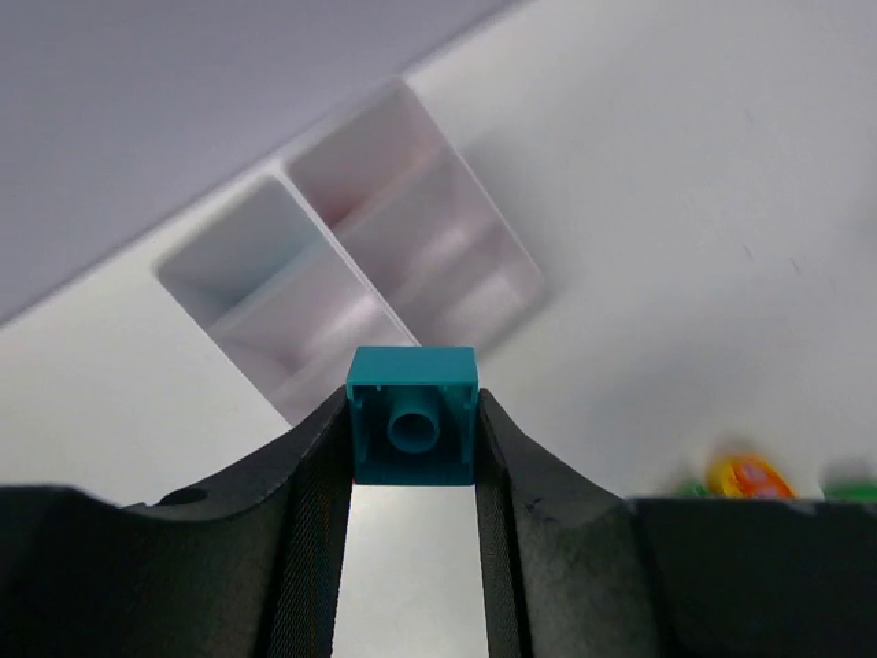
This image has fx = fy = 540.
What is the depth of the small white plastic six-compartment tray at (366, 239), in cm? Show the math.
Actual size ≈ 19.2 cm
Opposite edges: (227, 354), (477, 182)
Apparent size = √((477 - 227)² + (354 - 182)²) = 303 px
Distance from the camera = focal length · actual size / apparent size = 540 · 19.2 / 303 = 34.2 cm
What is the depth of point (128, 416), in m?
0.444
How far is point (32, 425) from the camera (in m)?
0.450
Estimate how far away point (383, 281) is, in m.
0.384
